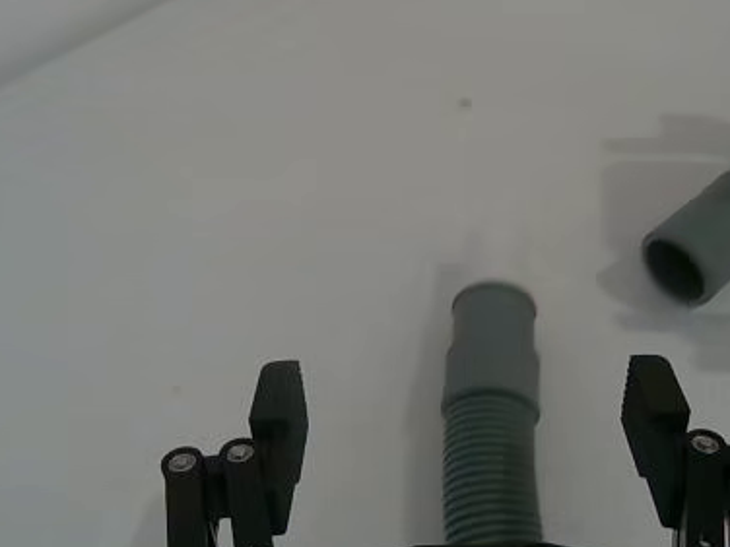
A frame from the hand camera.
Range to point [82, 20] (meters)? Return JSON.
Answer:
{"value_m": 0.348}
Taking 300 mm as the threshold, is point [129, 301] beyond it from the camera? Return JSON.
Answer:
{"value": false}
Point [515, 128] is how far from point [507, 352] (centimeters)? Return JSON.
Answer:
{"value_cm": 12.8}
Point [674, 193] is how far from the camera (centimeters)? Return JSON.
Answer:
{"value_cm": 27.8}
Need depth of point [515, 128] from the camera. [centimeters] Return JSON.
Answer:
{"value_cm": 30.0}
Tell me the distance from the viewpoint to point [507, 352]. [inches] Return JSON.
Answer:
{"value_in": 7.9}
